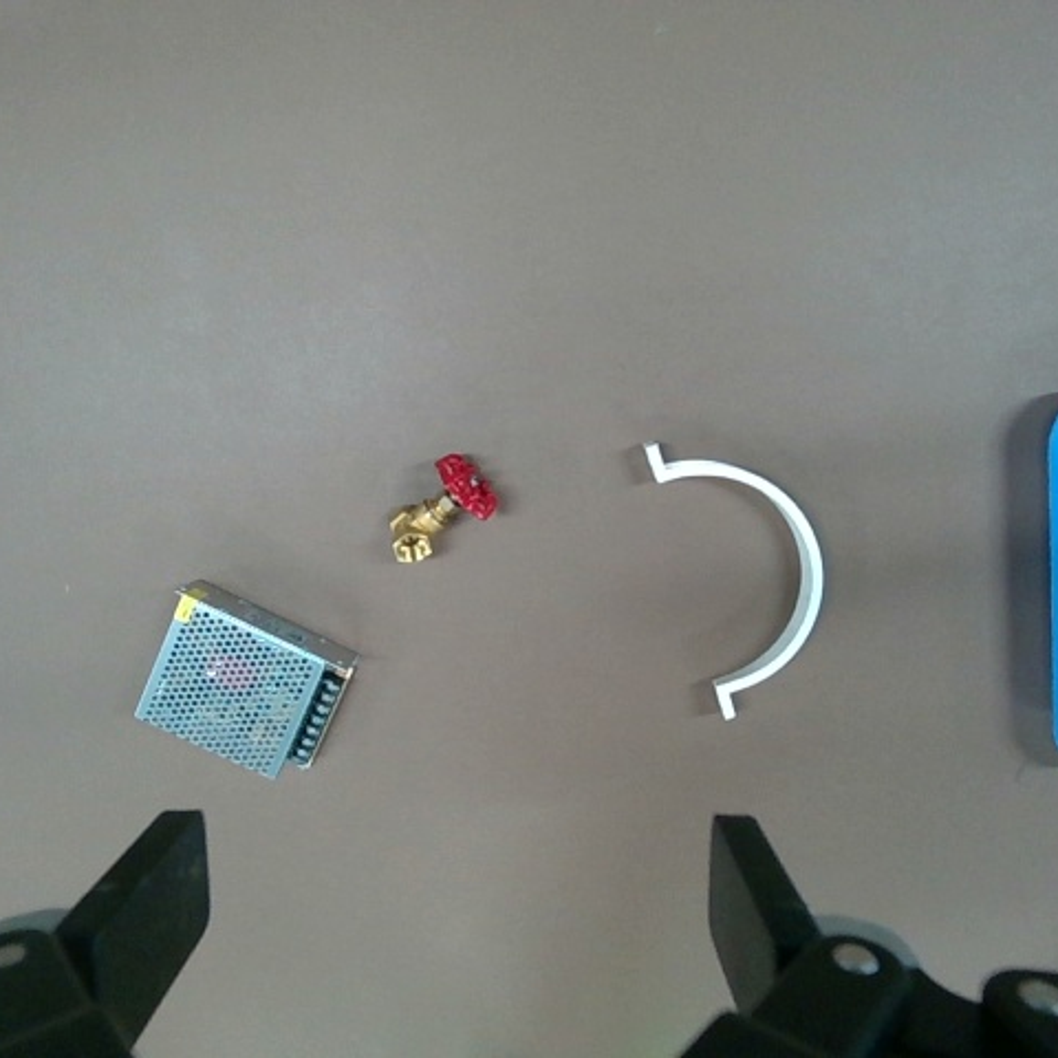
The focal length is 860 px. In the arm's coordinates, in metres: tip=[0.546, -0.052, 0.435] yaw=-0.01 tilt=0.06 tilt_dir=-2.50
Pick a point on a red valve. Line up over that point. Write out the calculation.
Red valve: pixel (446, 505)
Where the gripper would land: (530, 546)
Offset right in the picture ≈ -0.053 m
Offset up in the picture ≈ 0.032 m
Picture right, in the arm's axes = (cos(yaw), sin(yaw)) = (cos(-0.01), sin(-0.01)) = (1.000, -0.010)
Picture up, in the arm's axes = (-sin(yaw), cos(yaw)) = (0.010, 1.000)
Move = offset right · picture right + offset up · picture up = -0.053 · (1.000, -0.010) + 0.032 · (0.010, 1.000) = (-0.053, 0.033) m
Target = tip + move = (0.546, -0.052) + (-0.053, 0.033) = (0.493, -0.019) m
Length of the move = √((-0.053)² + 0.033²) = 0.062 m
Lined up before the move (within 0.02 m)? 0.062 ≥ 0.02, so no
